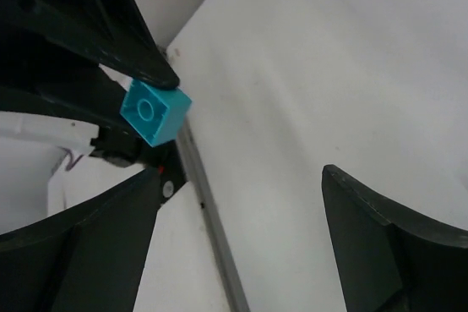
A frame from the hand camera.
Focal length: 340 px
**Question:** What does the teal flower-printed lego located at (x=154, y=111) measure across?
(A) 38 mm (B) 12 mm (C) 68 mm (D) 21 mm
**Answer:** (A) 38 mm

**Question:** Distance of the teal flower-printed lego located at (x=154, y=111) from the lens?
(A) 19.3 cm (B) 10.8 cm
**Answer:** (A) 19.3 cm

